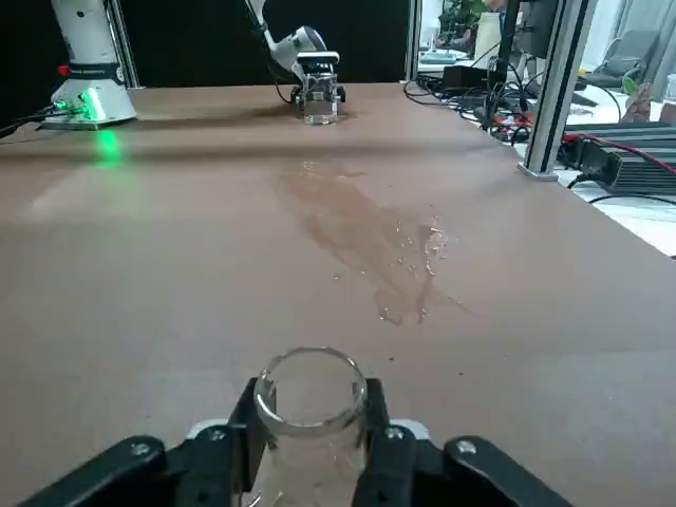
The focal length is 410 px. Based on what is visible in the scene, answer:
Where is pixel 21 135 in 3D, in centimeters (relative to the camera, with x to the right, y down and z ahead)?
(-79.4, -29.9, 101.4)

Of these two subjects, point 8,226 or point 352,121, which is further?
point 352,121

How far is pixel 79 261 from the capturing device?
0.48 m

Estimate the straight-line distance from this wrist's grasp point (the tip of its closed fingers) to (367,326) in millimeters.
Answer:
224

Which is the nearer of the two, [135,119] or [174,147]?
[174,147]

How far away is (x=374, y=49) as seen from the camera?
1.70m

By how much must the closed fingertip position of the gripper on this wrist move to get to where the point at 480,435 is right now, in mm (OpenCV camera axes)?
(105, 69, 122)

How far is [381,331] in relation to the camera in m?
0.37

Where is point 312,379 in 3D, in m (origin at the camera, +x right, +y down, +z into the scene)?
(-0.010, 0.046, 0.150)

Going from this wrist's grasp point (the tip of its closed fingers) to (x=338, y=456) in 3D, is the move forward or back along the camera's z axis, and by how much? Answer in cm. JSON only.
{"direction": "back", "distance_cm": 2.3}

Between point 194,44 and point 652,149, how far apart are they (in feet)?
5.28

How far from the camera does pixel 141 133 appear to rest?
3.362 feet

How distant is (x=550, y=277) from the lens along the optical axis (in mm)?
445

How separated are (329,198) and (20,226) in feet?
1.44

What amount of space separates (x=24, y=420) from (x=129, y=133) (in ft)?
2.96

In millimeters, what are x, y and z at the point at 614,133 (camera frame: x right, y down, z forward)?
(529, -234, 781)

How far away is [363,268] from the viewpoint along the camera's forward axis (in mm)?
463

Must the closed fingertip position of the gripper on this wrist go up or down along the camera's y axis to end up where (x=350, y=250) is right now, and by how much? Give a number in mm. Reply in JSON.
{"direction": "up", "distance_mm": 60}

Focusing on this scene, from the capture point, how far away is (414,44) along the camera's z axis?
1696mm

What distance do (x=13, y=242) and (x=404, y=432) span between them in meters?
0.61

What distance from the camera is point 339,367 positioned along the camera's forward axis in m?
0.15

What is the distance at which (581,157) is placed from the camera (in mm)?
751

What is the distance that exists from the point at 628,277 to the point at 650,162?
307 millimetres

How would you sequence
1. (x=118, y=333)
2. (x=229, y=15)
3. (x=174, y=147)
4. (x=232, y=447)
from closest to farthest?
(x=232, y=447) → (x=118, y=333) → (x=174, y=147) → (x=229, y=15)

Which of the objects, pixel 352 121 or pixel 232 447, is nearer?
pixel 232 447

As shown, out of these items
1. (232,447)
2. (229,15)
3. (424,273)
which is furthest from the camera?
(229,15)

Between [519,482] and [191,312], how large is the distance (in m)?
0.36
